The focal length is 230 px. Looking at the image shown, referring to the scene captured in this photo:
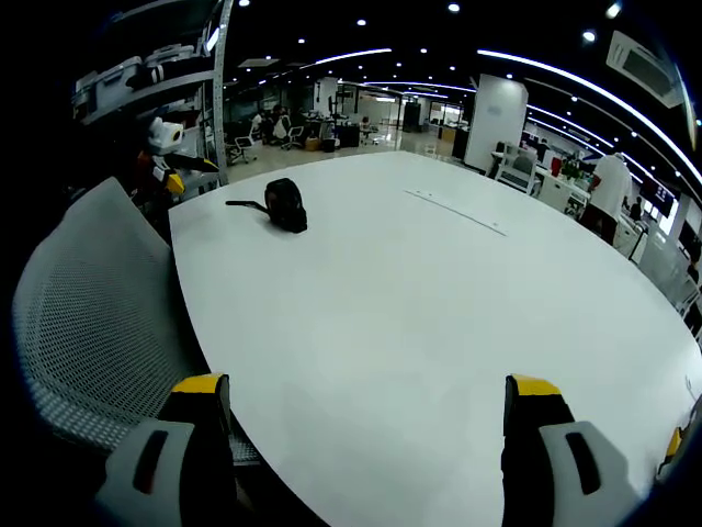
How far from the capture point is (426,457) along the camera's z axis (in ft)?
0.490

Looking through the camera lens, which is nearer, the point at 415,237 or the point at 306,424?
the point at 306,424

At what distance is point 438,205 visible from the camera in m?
0.579

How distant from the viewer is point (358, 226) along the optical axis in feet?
1.484

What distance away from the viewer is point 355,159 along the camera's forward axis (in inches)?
37.20

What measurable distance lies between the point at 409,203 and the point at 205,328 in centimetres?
52.3

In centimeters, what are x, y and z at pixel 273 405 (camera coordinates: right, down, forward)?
(-8.0, 12.7, 18.1)

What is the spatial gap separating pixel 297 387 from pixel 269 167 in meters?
3.998

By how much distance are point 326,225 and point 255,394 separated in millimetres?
335

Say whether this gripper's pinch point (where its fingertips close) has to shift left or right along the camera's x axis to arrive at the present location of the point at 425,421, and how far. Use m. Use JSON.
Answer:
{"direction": "right", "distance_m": 0.058}

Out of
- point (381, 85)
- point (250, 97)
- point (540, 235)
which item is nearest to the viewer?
point (540, 235)

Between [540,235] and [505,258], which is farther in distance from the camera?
[540,235]

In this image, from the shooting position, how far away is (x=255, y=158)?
395.8 cm

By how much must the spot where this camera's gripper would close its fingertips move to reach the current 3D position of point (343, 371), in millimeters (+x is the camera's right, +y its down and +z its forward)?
(-19, 40, 93)

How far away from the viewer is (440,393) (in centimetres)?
20.1

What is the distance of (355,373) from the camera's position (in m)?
0.217

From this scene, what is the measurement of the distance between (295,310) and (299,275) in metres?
0.066

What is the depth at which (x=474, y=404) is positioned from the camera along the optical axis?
0.618 feet

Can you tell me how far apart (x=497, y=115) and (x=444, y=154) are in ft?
5.598

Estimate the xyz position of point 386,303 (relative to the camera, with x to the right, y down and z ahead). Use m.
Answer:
(0.036, 0.043, 0.296)

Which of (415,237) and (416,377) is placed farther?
(415,237)

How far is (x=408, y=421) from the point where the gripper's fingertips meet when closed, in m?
0.103

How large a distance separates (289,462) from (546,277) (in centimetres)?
52.2

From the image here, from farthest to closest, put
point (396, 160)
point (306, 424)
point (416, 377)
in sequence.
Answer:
point (396, 160) > point (416, 377) > point (306, 424)

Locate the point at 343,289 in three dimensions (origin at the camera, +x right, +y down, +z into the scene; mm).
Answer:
(-20, 26, 312)

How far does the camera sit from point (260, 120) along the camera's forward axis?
14.820 ft

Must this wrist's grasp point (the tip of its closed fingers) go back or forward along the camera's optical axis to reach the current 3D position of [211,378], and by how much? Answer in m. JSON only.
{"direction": "back", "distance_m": 0.030}
